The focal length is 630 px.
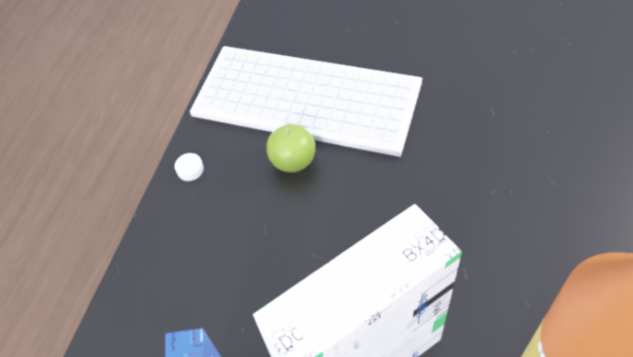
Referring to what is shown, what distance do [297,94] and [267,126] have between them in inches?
2.55

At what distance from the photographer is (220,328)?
71.6 centimetres

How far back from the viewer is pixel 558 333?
1.574ft

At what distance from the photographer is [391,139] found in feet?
2.69

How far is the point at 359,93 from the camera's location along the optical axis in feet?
2.85

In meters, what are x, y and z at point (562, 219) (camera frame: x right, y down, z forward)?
(0.288, 0.048, 0.758)

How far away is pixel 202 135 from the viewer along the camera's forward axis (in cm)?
87.3

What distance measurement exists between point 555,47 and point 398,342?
1.743ft

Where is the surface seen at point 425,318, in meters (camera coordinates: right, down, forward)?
(0.100, 0.130, 0.591)

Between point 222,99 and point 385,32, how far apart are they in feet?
0.88

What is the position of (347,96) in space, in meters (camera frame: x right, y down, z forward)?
(0.042, -0.112, 0.867)

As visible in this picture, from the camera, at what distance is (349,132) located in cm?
83.3

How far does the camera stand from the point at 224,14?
2.20 meters

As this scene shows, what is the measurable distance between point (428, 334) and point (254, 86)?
43.2 cm

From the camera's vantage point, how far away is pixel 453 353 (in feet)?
2.23

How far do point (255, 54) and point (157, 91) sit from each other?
1179mm

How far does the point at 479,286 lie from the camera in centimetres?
72.0
